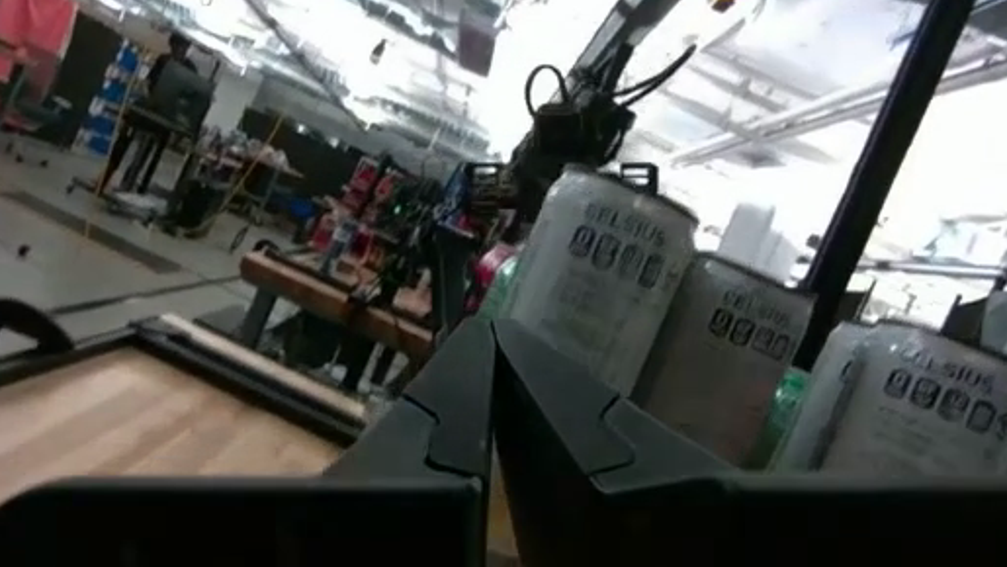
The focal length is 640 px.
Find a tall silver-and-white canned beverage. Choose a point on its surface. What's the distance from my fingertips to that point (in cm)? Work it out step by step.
Where the fingertips would meet: pixel (495, 349), depth ≈ 11.0 cm
Tall silver-and-white canned beverage: pixel (603, 261), depth ≈ 21.7 cm
Ahead = object depth − fingertip depth = 21.7 − 11.0 = 10.7 cm
Right of the fingertips ≈ 4.7 cm
Down from the fingertips ≈ -1.1 cm
Straight-line distance = √(ahead² + right² + down²) = √(10.7² + 4.7² + (-1.1)²) = 11.7 cm
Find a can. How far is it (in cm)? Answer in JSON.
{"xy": [738, 317], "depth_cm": 26.2}
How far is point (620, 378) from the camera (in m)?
0.224
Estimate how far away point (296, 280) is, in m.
1.800
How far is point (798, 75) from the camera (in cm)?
400.6
